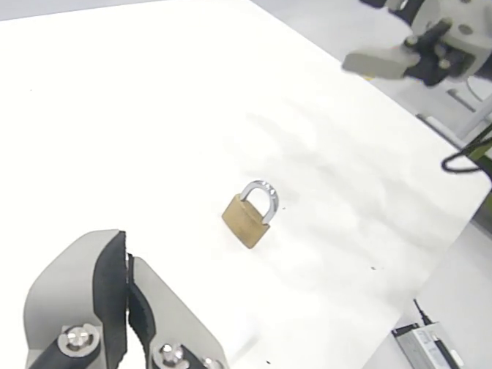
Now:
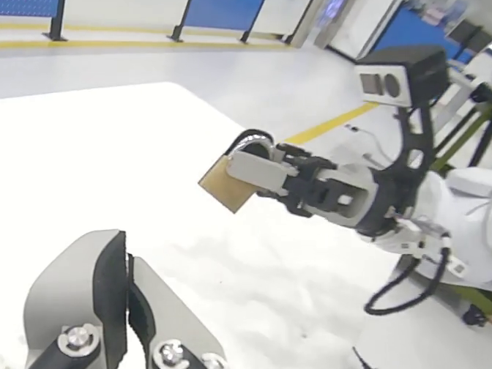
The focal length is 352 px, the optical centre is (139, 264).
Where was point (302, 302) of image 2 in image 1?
[371, 234]
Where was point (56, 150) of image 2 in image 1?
[112, 67]
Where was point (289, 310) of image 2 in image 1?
[357, 241]
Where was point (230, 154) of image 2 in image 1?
moved
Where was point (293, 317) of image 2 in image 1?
[361, 249]
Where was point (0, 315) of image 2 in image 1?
[60, 227]
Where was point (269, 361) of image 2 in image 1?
[331, 290]
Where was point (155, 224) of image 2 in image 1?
[215, 146]
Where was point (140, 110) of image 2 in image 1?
[201, 25]
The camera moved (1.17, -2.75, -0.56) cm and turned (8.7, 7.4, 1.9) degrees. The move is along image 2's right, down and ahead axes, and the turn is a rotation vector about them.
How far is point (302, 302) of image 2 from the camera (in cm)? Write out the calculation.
Match in image 1: (371, 234)
Lens distortion: too large to triangulate
Depth ≈ 43.7 cm
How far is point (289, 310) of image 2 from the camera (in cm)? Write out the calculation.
Match in image 1: (357, 241)
Lens distortion: too large to triangulate
Depth ≈ 42.1 cm
